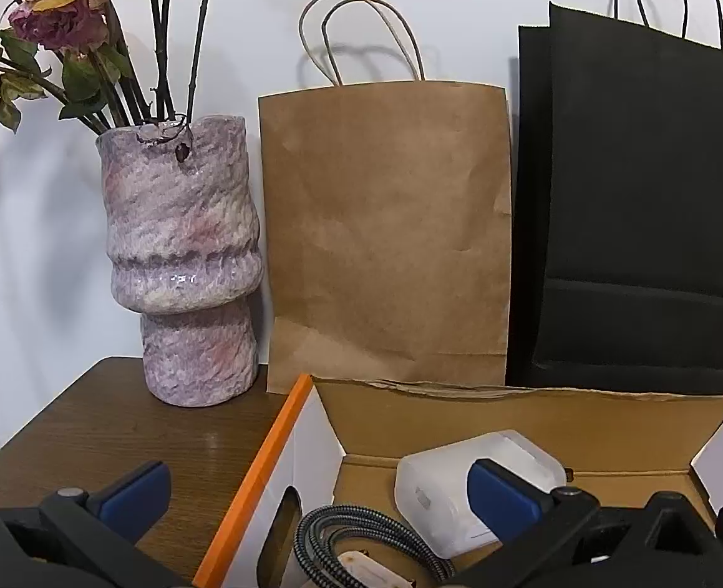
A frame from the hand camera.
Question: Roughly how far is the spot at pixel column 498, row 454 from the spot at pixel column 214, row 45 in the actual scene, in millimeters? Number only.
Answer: 429

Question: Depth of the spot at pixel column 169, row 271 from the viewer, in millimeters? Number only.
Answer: 334

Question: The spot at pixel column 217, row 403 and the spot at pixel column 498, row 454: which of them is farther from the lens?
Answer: spot at pixel column 217, row 403

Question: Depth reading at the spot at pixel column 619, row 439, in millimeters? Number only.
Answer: 287

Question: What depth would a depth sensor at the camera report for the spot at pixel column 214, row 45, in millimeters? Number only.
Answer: 395

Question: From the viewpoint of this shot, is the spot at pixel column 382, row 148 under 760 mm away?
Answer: Yes

